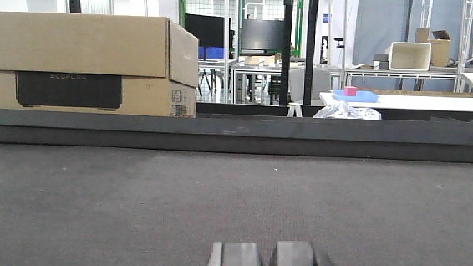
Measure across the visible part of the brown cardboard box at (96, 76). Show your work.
Actual span: about 21.6 cm
Edges: (95, 111), (99, 15)
Span in pixels = sqrt((99 - 95)^2 + (111 - 15)^2) = 96 px
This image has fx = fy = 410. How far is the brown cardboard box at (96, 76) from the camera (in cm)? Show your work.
Distance = focal length * actual span / span in pixels = 410 * 21.6 / 96 = 92.2 cm
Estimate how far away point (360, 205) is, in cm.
66.6
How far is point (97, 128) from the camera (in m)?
0.963
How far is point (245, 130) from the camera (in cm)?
95.2
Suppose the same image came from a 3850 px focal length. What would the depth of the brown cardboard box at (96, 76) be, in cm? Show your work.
Distance = focal length * actual span / span in pixels = 3850 * 21.6 / 96 = 866.2 cm
